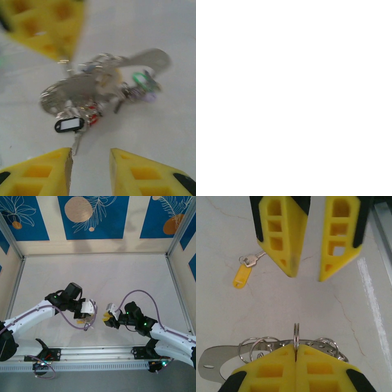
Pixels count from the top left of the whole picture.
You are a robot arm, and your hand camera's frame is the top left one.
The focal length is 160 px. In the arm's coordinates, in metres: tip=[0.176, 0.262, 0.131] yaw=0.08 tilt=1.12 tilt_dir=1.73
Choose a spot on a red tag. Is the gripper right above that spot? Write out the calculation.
Red tag: pixel (95, 118)
Where the gripper would land: (106, 187)
Gap right in the image ≈ -0.011 m
Gap up in the image ≈ 0.094 m
Image right, in the arm's axes = (cos(yaw), sin(yaw)) = (cos(0.08), sin(0.08)) = (0.997, 0.080)
Image up, in the arm's axes = (-sin(yaw), cos(yaw)) = (-0.080, 0.997)
Move = gap right × image right + gap up × image up = -0.011 × (0.997, 0.080) + 0.094 × (-0.080, 0.997) = (-0.018, 0.093) m
New position = tip + move = (0.176, 0.262) + (-0.018, 0.093) = (0.158, 0.355) m
Length of the move = √((-0.018)² + 0.093²) = 0.095 m
Lined up (within 0.02 m)? 0.095 ≥ 0.02, so no
